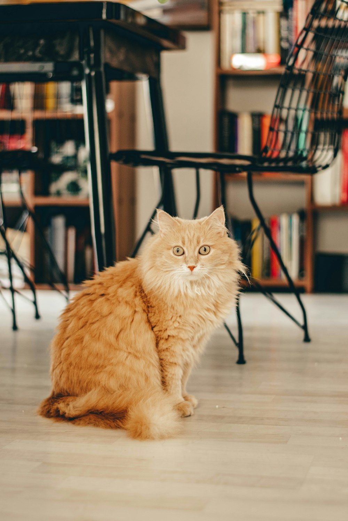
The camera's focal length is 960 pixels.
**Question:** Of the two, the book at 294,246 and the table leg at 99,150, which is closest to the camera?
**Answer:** the table leg

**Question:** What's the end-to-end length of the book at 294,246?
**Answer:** about 0.23 meters

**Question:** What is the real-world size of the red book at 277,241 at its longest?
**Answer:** about 0.21 meters

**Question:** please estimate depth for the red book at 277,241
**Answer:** about 3.26 meters

